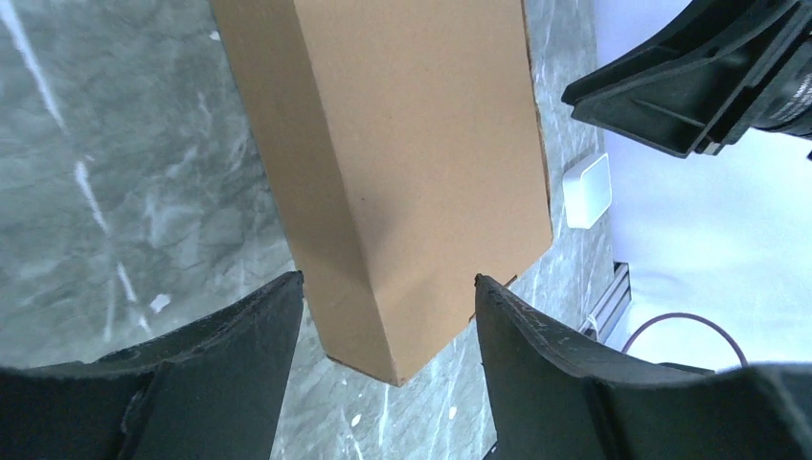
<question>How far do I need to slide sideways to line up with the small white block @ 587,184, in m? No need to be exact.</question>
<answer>Right by 0.22m</answer>
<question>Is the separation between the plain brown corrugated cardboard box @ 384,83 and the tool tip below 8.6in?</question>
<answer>Yes</answer>
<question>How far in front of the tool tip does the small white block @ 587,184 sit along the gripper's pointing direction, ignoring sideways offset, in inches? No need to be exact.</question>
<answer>11in</answer>
